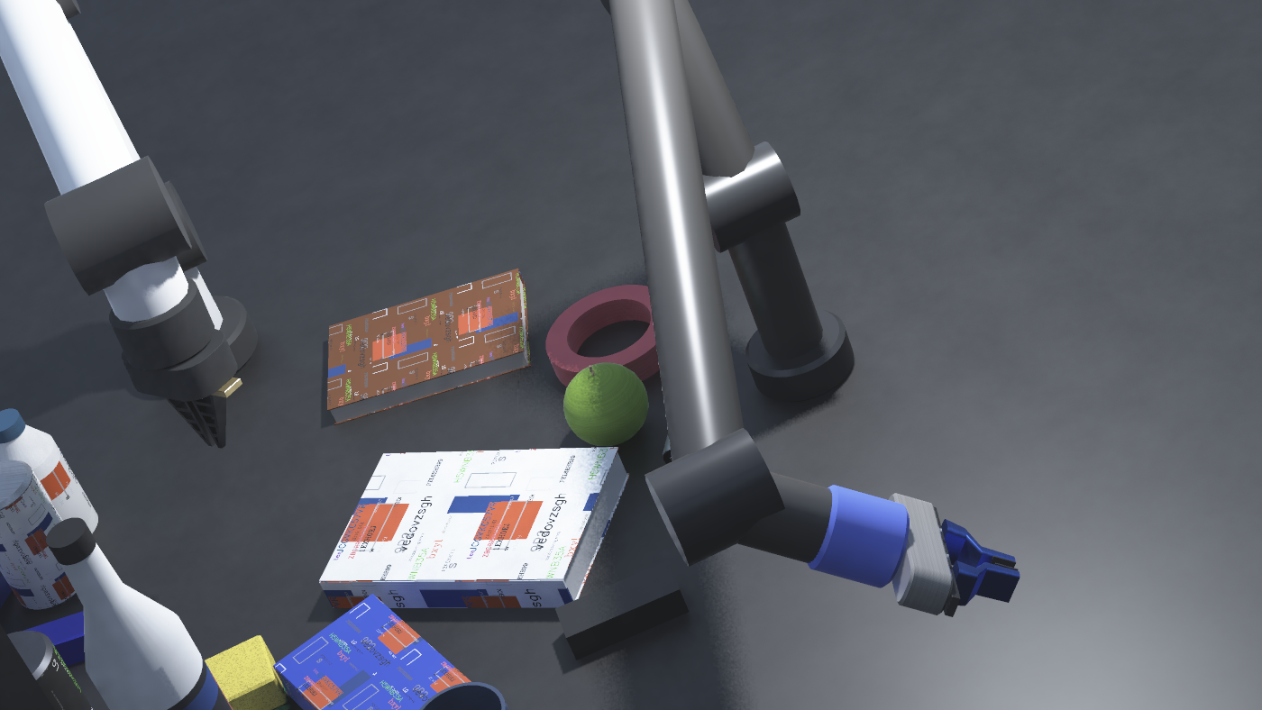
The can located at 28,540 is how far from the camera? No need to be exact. 2.3 m
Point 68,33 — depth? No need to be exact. 2.3 m
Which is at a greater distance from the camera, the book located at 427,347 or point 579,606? the book located at 427,347
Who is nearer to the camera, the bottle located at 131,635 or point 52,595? the bottle located at 131,635
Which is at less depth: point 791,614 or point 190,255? point 791,614
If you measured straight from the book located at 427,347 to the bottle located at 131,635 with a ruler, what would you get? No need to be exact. 0.6 m
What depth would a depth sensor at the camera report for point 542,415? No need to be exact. 2.4 m
